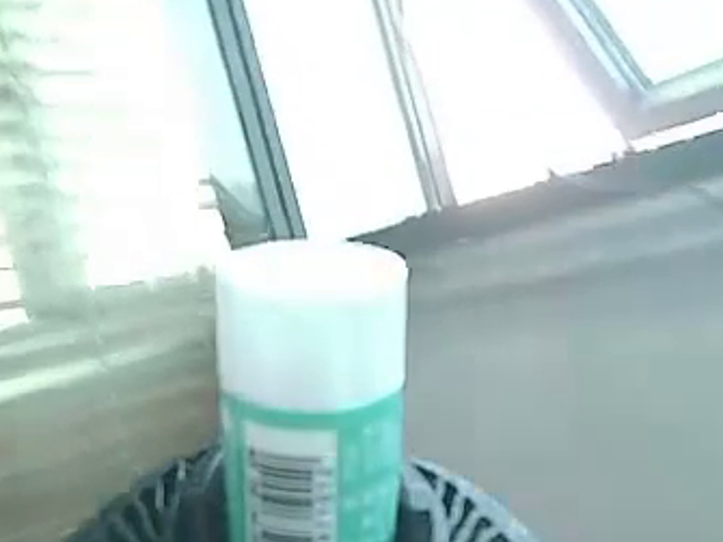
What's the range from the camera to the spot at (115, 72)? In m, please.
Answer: 0.788
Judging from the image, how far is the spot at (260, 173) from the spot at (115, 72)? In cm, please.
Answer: 14.2
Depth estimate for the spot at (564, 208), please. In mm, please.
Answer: 561
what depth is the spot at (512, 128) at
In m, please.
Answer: 0.845
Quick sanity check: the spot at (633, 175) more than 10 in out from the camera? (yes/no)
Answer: Yes.
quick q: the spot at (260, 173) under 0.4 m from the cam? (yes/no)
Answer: No.
